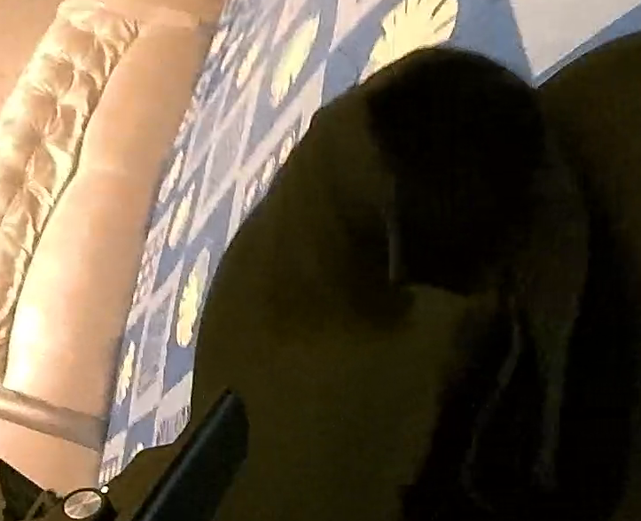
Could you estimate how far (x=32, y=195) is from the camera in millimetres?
1281

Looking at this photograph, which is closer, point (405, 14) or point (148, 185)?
point (405, 14)

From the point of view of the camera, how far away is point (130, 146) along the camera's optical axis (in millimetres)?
1401

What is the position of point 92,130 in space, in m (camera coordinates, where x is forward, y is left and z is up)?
(1.403, 0.653, 0.346)

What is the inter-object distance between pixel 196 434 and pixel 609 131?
0.134 meters

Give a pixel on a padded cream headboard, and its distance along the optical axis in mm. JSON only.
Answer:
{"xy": [3, 220], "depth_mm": 1231}

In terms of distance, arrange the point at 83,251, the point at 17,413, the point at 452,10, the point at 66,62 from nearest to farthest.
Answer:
the point at 452,10 < the point at 17,413 < the point at 83,251 < the point at 66,62

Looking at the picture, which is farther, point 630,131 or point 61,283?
point 61,283

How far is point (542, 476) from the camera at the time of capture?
0.135 m

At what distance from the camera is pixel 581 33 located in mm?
205

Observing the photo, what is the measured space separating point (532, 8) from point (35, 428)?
1175 millimetres

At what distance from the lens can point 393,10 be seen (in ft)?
1.380

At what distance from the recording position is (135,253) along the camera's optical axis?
129.1cm

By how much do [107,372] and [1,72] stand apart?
1.196 m

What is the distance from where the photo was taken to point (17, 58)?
64.70 inches

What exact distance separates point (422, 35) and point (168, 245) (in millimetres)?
783

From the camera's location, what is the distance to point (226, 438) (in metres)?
0.108

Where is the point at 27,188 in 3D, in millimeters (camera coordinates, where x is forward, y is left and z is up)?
(1289, 793, 176)

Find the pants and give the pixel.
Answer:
(447, 291)
